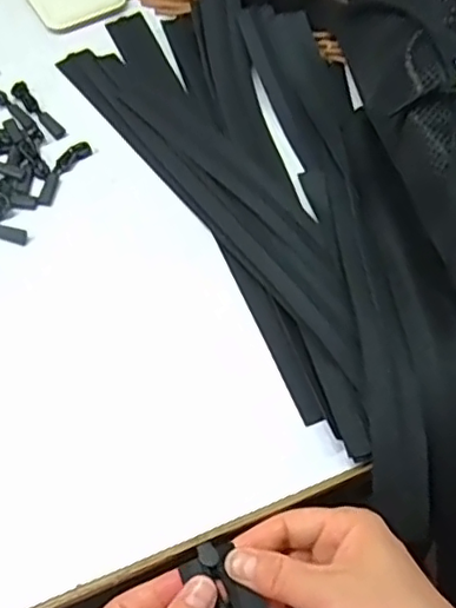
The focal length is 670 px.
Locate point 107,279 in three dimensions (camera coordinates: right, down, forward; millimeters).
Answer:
(-77, -15, 423)

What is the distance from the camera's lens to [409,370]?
389 millimetres

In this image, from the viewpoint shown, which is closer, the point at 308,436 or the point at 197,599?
the point at 197,599

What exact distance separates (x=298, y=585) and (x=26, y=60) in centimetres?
41.3

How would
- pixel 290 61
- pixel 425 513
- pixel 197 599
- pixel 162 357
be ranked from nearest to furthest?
1. pixel 197 599
2. pixel 425 513
3. pixel 162 357
4. pixel 290 61

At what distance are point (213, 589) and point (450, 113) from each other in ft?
1.01

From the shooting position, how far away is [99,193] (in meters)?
0.45

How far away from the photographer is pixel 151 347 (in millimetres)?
405

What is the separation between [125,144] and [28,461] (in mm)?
228

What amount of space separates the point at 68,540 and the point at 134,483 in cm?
4.8

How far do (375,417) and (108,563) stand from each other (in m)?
0.17

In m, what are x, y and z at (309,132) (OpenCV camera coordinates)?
(0.056, -0.118, 0.482)

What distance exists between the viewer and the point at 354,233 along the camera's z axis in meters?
0.44

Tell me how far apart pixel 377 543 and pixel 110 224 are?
10.02 inches

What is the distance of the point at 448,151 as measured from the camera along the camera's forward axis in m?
0.41

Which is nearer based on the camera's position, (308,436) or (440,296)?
(308,436)

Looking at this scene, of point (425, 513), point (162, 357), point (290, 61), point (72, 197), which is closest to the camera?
point (425, 513)

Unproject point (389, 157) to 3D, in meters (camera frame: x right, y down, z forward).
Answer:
(0.108, -0.098, 0.472)

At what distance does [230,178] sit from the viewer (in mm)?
452

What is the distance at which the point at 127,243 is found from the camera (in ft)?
1.43

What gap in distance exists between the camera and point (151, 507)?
36.3 centimetres

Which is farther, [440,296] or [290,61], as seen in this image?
[290,61]

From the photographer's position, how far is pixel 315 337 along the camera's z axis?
0.40 m
